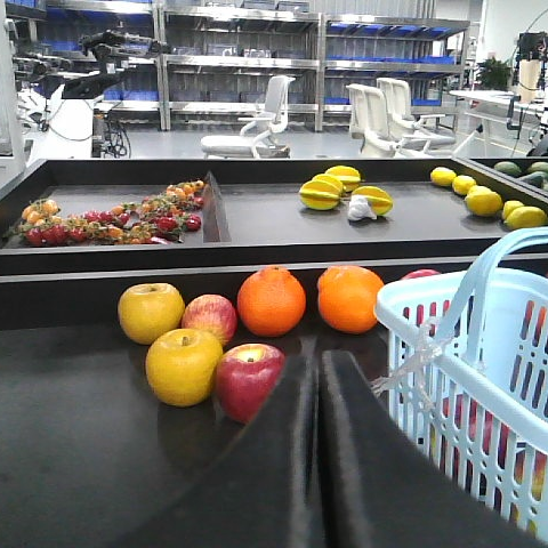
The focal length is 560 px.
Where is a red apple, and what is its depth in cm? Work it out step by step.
Pixel: (248, 370)
Endpoints: (227, 413), (261, 344)
Size in the image = √((261 − 227)² + (413 − 344)²) = 77 px
Physical size ≈ 7.8 cm
Depth = focal length × physical size ÷ size in the image = 560 × 7.8 ÷ 77 = 56.7 cm
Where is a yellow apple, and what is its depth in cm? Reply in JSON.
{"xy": [150, 307], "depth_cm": 70.7}
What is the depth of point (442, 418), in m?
0.46
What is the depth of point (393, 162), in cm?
165.9
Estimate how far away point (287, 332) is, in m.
0.78
